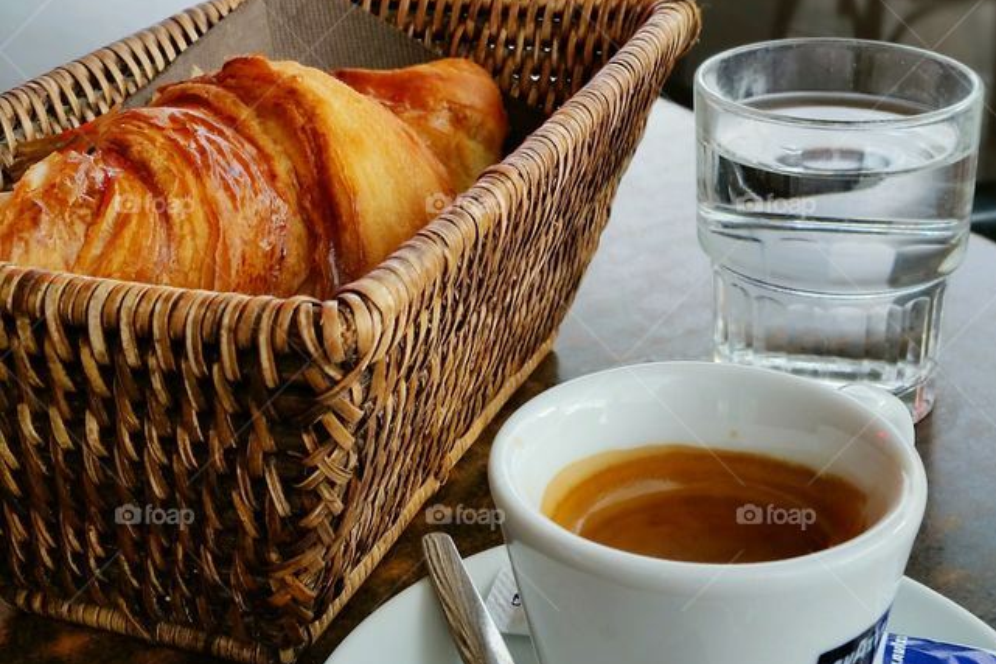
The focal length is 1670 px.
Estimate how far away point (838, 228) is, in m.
0.622
